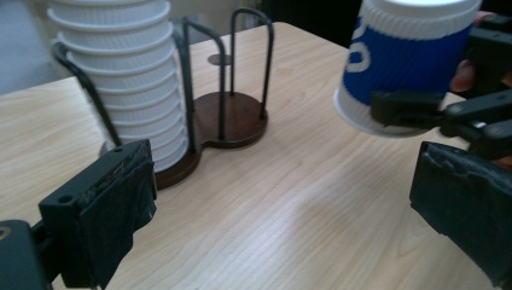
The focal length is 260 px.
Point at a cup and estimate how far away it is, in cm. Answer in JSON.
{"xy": [409, 36], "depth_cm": 14.7}
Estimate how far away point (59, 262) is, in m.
0.06
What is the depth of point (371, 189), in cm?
28.2
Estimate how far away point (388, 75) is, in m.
0.16
